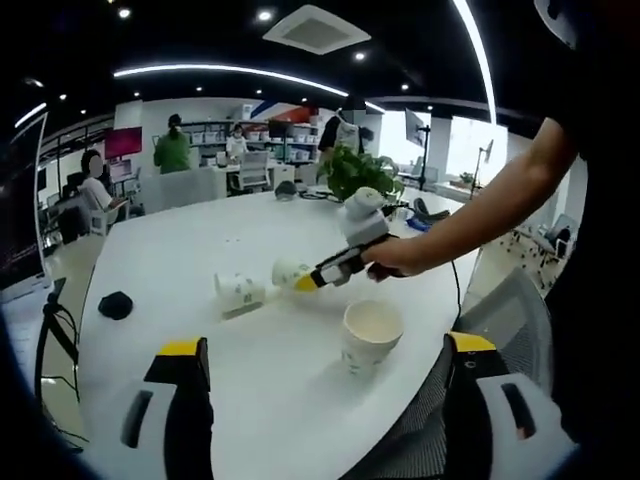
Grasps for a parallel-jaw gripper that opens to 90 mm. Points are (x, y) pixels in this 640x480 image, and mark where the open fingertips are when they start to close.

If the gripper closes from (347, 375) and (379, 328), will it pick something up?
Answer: No

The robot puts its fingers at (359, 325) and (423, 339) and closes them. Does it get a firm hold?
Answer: No

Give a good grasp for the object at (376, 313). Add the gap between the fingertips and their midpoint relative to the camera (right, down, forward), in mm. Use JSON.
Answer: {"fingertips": [[335, 326], [402, 345]], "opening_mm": 90, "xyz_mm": [55, 122, 241]}

